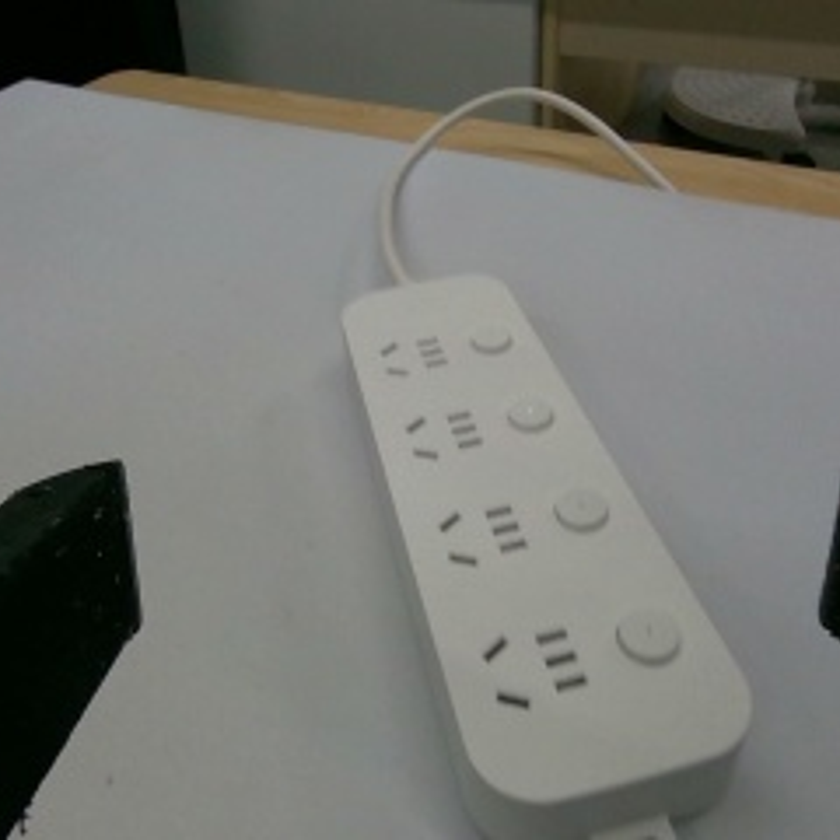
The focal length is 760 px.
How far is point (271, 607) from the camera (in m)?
0.230
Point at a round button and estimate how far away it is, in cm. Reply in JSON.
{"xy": [645, 631], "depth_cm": 17.8}
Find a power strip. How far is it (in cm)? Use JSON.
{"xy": [593, 694], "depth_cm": 17.1}
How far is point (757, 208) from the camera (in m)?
0.376
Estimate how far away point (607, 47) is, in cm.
131.6
